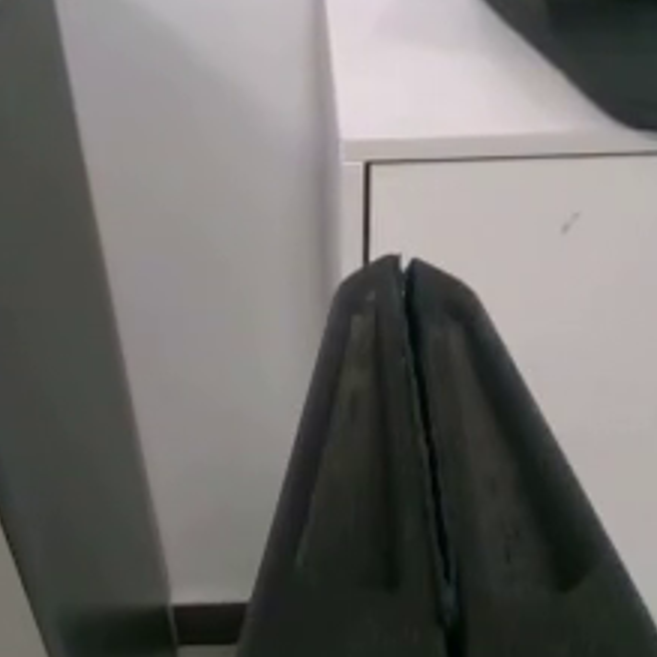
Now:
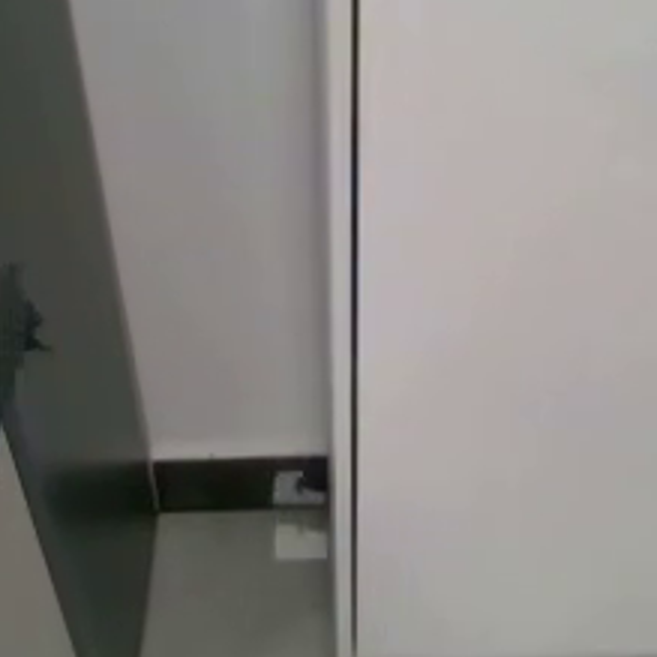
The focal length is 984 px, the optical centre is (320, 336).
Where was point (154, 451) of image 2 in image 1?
[174, 596]
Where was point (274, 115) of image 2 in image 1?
[285, 330]
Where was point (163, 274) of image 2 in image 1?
[183, 452]
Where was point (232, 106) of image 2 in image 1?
[247, 323]
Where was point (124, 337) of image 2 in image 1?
[148, 507]
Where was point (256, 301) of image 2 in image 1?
[268, 473]
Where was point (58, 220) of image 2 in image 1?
[96, 457]
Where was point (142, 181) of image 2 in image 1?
[165, 381]
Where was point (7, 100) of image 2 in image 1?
[57, 394]
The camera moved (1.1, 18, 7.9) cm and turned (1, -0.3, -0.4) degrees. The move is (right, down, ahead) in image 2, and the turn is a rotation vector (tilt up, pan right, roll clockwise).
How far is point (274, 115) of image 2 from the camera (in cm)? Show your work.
Match in image 1: (285, 330)
Lens distortion: small
Corrected for the turn = (285, 330) rotated by (-1, 0.3, 0.4) degrees = (290, 347)
Shift in y = 347 − 115 = 232 px
Pixels from centre = 347 − 336 = 11 px
Depth = (focal length × move down − pixels from centre × move ahead) ÷ shift = (984 × 18 − 11 × 7.9) ÷ 232 = (17712 − 86.9) ÷ 232 = 17625.1 ÷ 232 = 76.0 cm
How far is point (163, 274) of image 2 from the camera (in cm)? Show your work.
Match in image 1: (183, 452)
Lens distortion: small
Corrected for the turn = (183, 452) rotated by (-1, 0.3, 0.4) degrees = (187, 468)
Shift in y = 468 − 274 = 194 px
Pixels from centre = 468 − 336 = 132 px
Depth = (focal length × move down − pixels from centre × move ahead) ÷ shift = (984 × 18 − 132 × 7.9) ÷ 194 = (17712 − 1042.8) ÷ 194 = 16669.2 ÷ 194 = 85.9 cm
